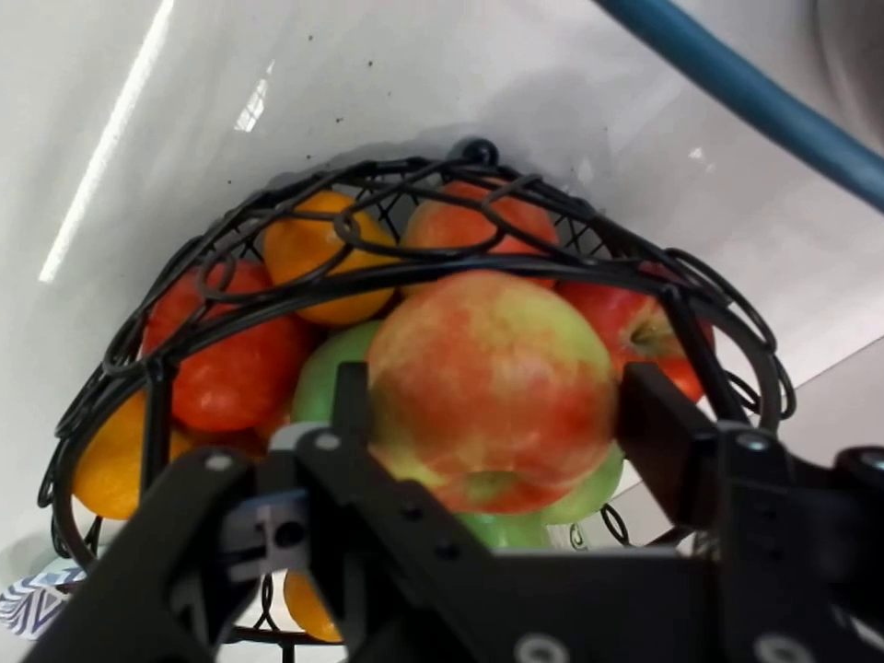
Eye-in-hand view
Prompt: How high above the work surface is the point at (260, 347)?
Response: 6.9 cm

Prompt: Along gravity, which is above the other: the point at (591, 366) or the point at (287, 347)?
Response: the point at (591, 366)

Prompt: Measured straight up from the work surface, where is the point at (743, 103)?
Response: 12.6 cm

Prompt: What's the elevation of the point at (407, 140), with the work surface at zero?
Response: 0.0 cm

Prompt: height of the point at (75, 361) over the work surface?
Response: 0.0 cm

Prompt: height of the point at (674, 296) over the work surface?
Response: 10.8 cm

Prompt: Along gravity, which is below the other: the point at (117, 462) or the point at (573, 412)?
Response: the point at (117, 462)

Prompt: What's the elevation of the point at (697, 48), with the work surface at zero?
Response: 11.9 cm

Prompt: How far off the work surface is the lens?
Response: 24.0 cm

